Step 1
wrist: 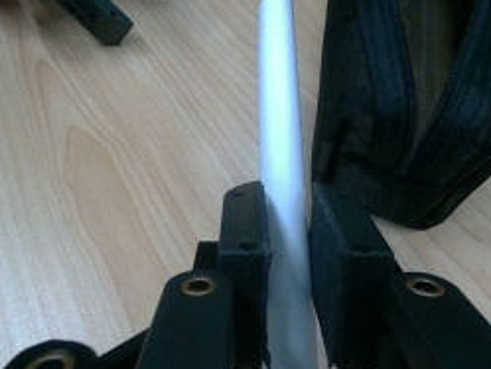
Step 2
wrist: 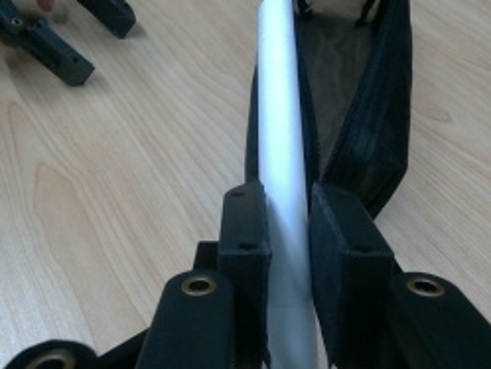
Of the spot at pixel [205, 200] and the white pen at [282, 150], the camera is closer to the white pen at [282, 150].
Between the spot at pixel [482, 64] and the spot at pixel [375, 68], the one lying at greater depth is the spot at pixel [482, 64].
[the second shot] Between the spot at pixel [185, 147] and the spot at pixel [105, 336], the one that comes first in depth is the spot at pixel [105, 336].
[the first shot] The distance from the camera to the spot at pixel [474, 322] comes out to 0.061 m.
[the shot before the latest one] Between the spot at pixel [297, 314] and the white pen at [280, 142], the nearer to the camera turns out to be the spot at pixel [297, 314].
